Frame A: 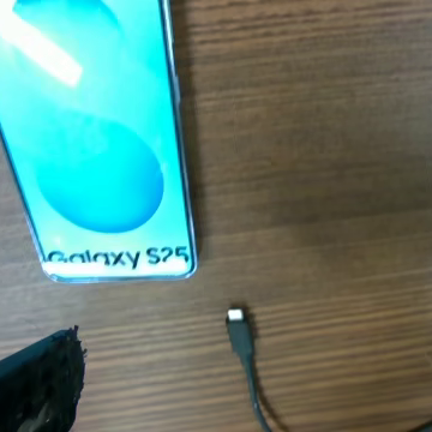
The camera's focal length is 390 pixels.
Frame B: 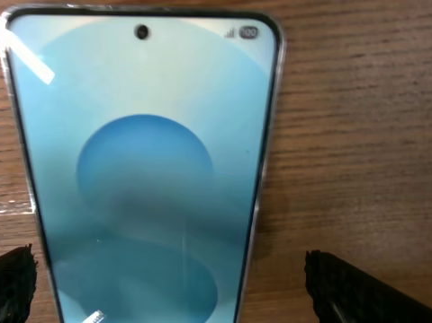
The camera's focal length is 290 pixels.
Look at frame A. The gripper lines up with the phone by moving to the left.
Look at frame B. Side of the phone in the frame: left.
